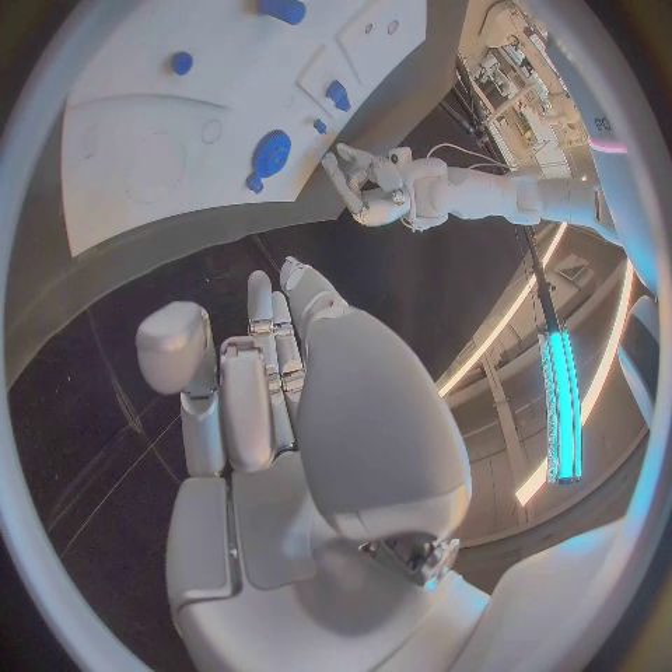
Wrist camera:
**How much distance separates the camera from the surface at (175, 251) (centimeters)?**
The camera is 21.0 centimeters from the surface at (175, 251).

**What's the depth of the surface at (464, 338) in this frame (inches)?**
I'd say 38.3 inches.

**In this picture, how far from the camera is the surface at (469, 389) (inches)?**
I'd say 88.2 inches.

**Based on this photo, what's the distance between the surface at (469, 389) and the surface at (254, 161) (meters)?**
Close to 3.065 meters.

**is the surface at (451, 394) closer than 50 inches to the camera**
Nope

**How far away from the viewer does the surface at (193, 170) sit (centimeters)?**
14.6 centimeters or so.

